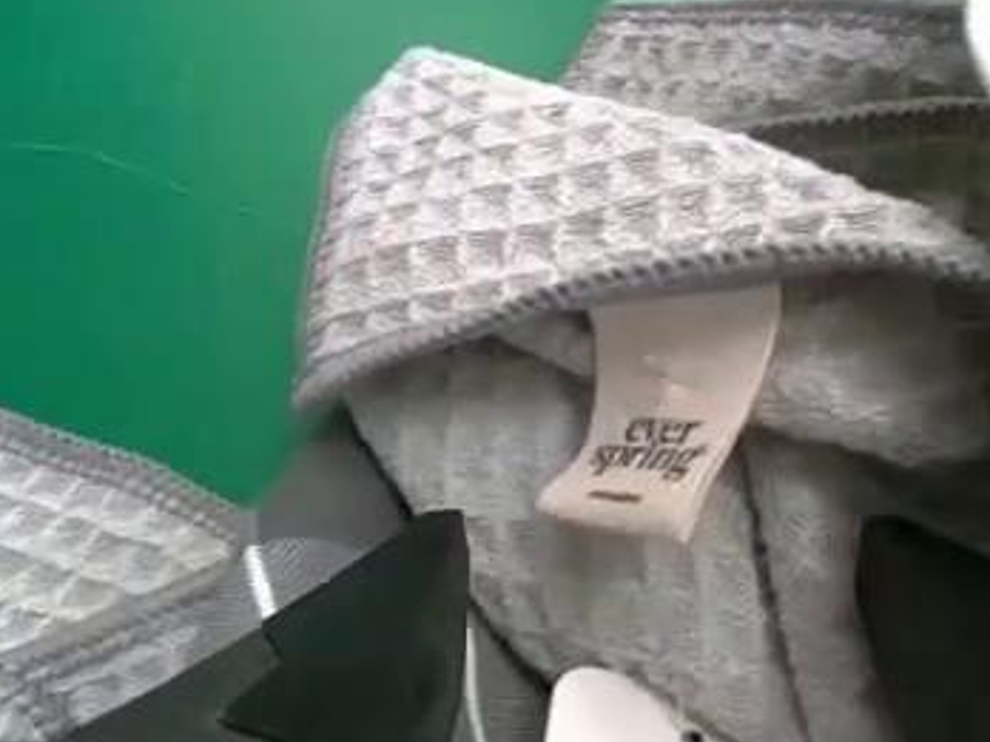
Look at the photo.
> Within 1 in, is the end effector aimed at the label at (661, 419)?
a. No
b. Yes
b. Yes
